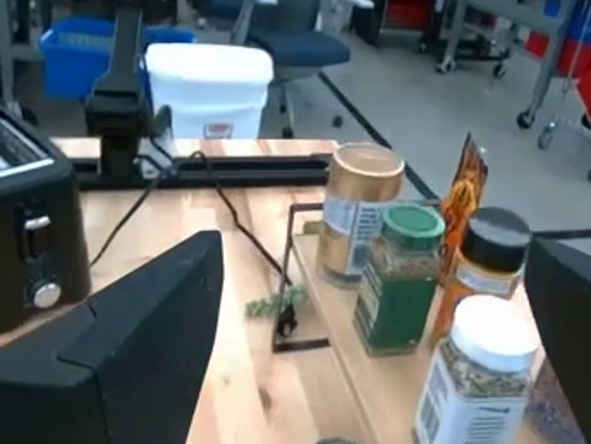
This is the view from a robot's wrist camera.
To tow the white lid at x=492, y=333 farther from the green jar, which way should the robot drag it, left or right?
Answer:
right
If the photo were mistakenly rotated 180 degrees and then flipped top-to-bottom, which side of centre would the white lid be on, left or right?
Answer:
left
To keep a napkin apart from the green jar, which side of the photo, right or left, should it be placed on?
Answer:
left
